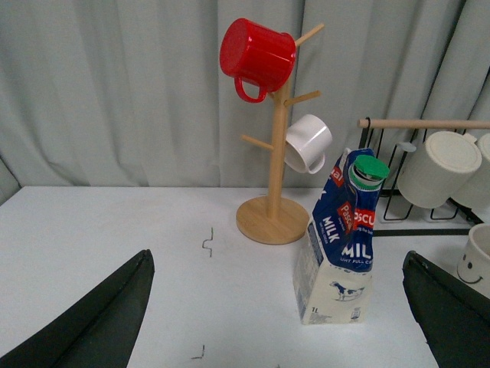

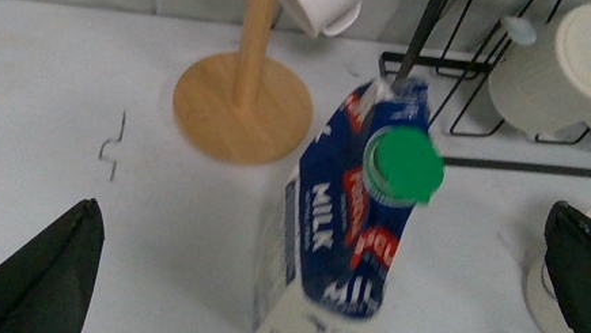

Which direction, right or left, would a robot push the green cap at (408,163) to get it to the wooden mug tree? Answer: left
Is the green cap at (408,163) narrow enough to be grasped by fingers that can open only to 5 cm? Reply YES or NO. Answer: YES.
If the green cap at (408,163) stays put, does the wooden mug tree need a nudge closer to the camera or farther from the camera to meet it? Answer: closer
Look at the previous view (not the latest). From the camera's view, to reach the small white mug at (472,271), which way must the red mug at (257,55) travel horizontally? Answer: right
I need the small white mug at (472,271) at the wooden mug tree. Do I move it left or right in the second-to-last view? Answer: left
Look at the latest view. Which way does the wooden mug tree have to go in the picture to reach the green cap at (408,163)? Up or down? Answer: down
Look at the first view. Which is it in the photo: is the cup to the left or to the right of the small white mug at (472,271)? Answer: left
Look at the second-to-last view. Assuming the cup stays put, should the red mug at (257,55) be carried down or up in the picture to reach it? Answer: down
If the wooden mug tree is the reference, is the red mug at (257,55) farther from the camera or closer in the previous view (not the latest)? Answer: closer
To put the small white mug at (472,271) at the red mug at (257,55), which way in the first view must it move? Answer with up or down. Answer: up
